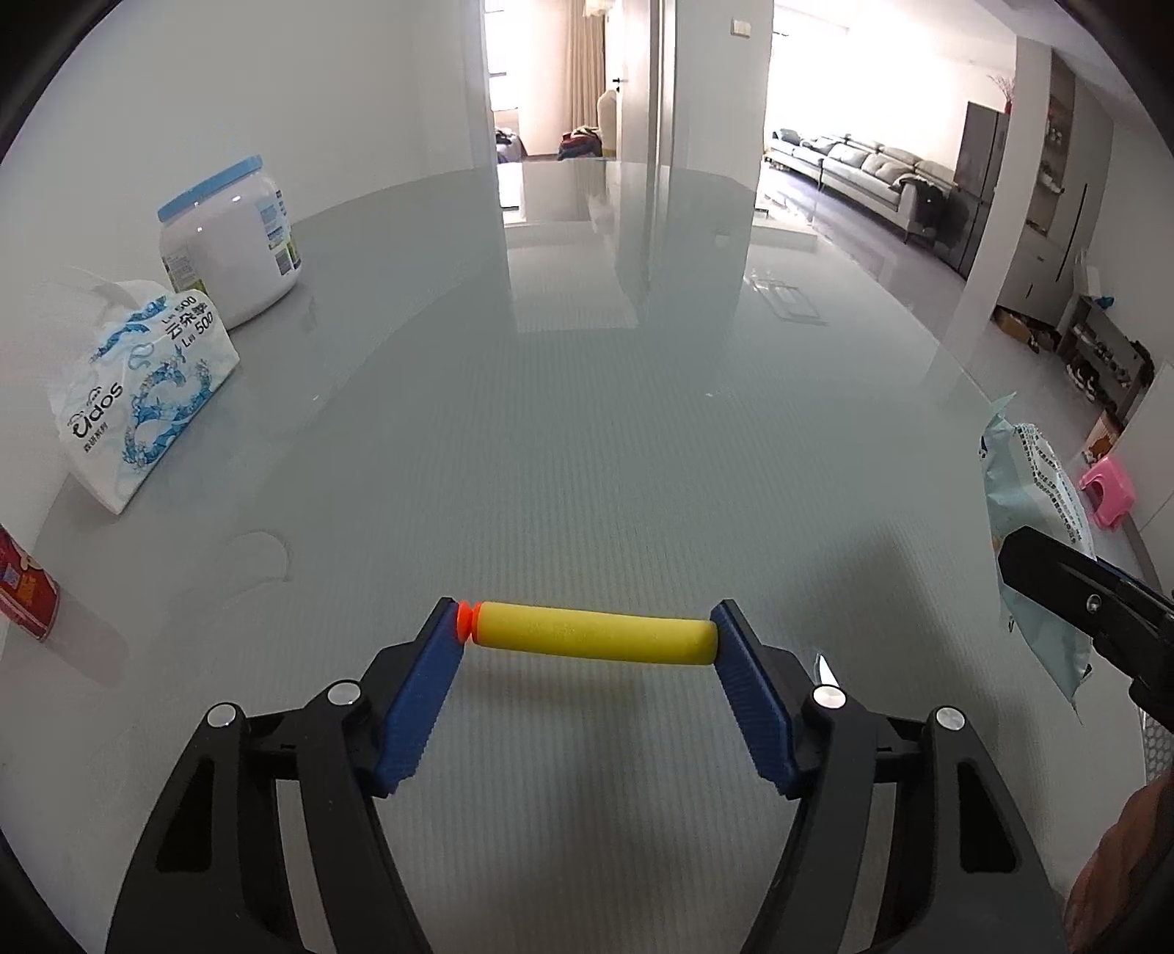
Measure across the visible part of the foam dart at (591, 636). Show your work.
Physical size ≈ 1.3 cm
Opposite edges: (590, 660), (594, 611)
Apparent size = √((594 - 590)² + (660 - 611)²) = 49 px
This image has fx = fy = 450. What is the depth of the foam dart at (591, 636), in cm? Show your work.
Depth = focal length · physical size / apparent size = 450 · 1.3 / 49 = 11.9 cm
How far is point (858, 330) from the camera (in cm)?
29.0
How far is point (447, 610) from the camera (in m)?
0.11
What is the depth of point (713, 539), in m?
0.18
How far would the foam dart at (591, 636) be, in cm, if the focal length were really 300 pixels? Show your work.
Depth = focal length · physical size / apparent size = 300 · 1.3 / 49 = 8.0 cm
